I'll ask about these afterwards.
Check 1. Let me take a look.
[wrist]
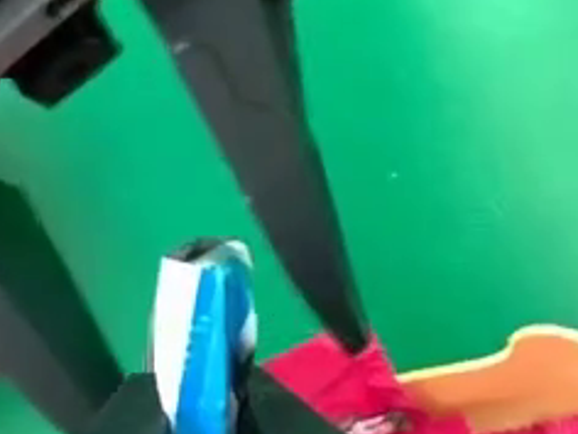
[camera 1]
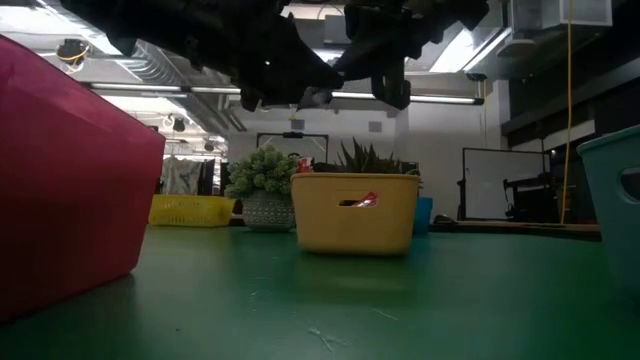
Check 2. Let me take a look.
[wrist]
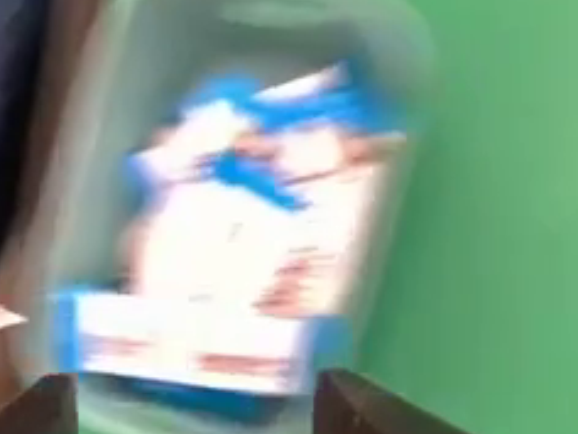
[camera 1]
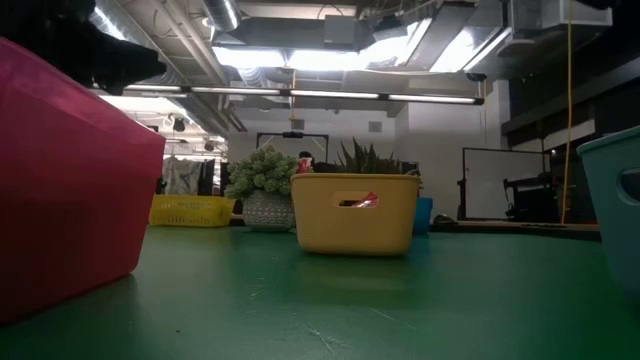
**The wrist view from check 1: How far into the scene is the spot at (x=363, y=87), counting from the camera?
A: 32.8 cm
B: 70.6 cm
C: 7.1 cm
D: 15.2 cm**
A

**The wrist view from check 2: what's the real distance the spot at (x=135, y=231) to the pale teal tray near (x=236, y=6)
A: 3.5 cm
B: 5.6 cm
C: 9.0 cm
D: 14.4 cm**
C

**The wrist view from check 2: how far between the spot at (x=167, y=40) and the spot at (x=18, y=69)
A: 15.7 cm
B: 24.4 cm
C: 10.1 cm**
C

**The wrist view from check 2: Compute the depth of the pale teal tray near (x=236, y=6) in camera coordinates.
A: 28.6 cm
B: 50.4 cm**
A

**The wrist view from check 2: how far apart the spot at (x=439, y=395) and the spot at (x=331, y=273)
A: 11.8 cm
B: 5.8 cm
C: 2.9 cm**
B

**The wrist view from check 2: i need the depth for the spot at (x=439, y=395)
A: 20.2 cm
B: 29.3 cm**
B

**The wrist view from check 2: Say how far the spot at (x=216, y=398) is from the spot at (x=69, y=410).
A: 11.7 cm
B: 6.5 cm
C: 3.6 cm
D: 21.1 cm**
D

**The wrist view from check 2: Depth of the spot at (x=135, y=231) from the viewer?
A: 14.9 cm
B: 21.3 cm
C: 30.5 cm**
C

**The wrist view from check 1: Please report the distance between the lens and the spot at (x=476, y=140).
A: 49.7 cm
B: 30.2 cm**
B

